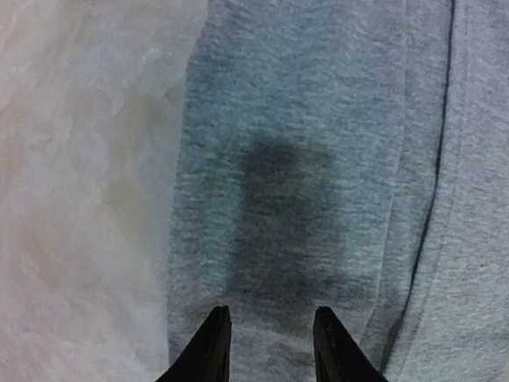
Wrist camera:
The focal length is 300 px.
how far sideways is the grey cloth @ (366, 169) from the tool tip
(in cm) Roughly is fine.
Answer:
4 right
How far does the arm still need to advance before the fingertips are even with the grey cloth? (in cm) Roughly is fine.
Answer:
5
For the tool to point directly at the grey cloth, does it move up or down in the camera picture?
Answer:
up
